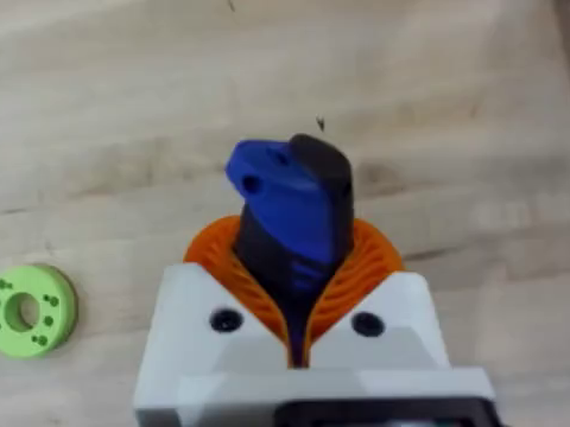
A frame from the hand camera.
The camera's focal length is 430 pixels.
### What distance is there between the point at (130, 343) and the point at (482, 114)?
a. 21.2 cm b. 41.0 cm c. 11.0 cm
b. 41.0 cm

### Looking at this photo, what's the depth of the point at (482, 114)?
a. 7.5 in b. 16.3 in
b. 16.3 in

